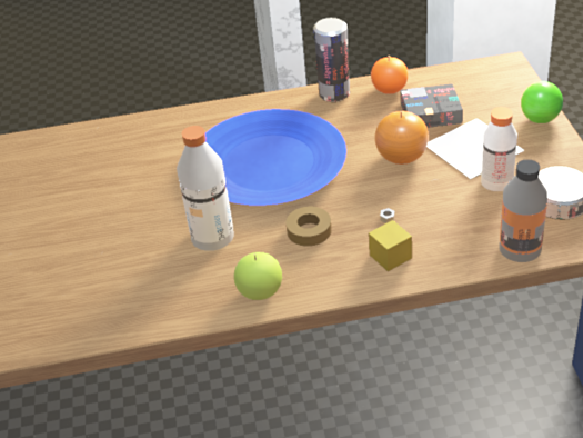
[INFO] depth of point column 476, row 156: 4.8 feet
[INFO] point column 242, row 159 → the block near column 390, row 246 length: 1.1 feet
[INFO] dist the plate near column 277, row 155 to the bottle near column 523, row 213: 1.4 feet
[INFO] the box near column 433, row 105 → point column 476, row 156 length: 0.4 feet
[INFO] camera-to-block near column 390, row 246 distance: 4.2 feet
[INFO] the bottle near column 523, row 213 depth value: 4.0 feet
[INFO] distance from camera to the plate near column 277, row 155: 4.9 feet
